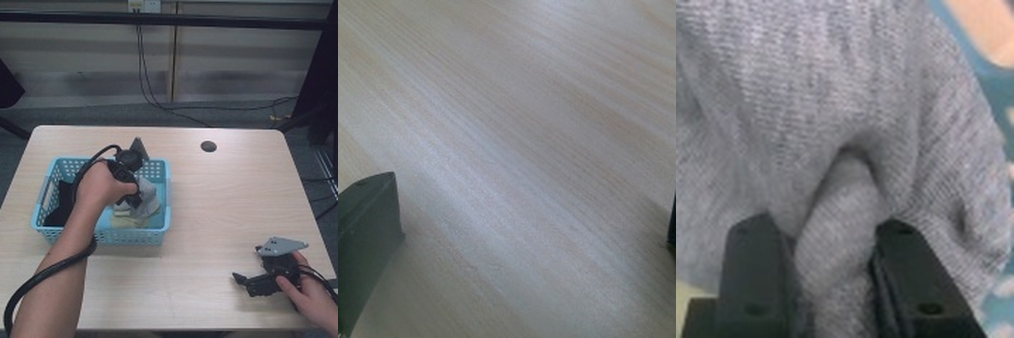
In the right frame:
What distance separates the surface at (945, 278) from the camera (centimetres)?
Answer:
About 8.7 centimetres from the camera.
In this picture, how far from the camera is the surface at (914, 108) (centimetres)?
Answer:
The depth is 10.7 centimetres.
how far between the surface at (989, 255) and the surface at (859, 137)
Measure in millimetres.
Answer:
I get 29 millimetres.
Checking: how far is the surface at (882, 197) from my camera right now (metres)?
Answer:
Maybe 0.107 metres.
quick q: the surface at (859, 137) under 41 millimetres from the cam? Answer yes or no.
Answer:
No
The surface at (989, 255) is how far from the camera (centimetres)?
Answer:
I'd estimate 10.6 centimetres.
